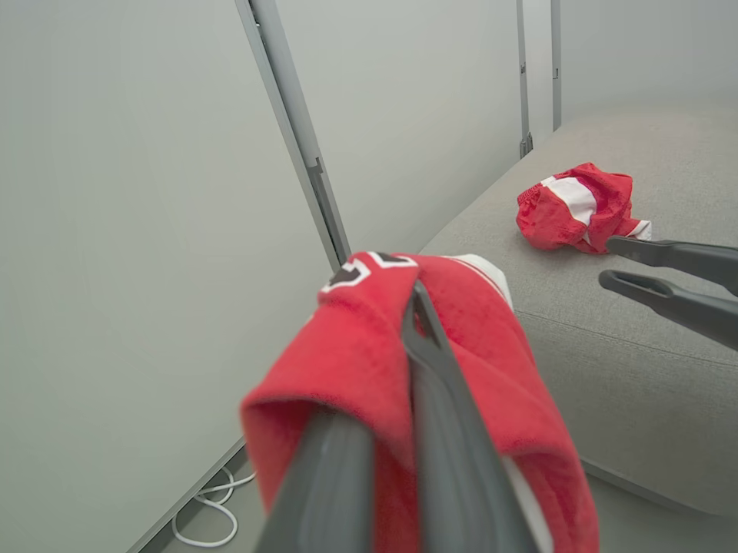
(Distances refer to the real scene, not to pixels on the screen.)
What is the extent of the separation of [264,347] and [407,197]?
1.795 feet

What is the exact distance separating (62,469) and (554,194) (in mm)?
800

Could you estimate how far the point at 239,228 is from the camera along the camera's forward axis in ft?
2.293

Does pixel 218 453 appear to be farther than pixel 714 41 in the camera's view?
No

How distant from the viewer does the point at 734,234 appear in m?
0.446

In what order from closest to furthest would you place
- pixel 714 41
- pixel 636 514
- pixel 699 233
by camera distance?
pixel 699 233 → pixel 636 514 → pixel 714 41

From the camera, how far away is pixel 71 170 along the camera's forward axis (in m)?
0.510

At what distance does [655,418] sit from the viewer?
39.2 cm

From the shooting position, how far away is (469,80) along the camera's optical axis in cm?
115.2

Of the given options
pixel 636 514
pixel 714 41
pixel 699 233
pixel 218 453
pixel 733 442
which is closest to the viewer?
pixel 733 442

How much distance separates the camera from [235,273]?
71.2 cm

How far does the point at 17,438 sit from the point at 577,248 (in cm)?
80.9

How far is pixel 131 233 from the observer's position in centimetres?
57.7

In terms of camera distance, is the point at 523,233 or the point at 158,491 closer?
the point at 523,233

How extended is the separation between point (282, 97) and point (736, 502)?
2.968 feet

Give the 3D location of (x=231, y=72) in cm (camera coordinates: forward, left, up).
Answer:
(63.3, 23.0, 34.2)

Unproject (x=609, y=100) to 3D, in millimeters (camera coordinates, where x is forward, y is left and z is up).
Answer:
(1297, -899, 660)

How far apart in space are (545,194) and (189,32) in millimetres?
585

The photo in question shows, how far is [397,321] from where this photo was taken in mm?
82

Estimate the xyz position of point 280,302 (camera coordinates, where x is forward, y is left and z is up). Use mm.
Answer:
(797, 179, -54)

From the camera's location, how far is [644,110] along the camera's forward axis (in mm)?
934

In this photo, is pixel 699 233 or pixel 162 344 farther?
pixel 162 344

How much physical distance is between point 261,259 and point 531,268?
49.3cm
